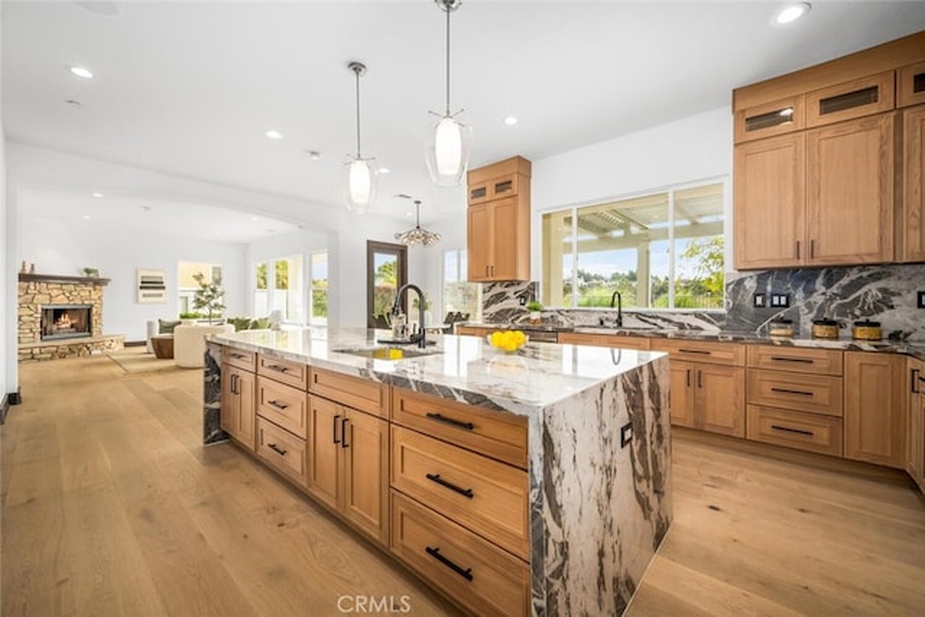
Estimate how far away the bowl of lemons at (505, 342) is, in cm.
198.3
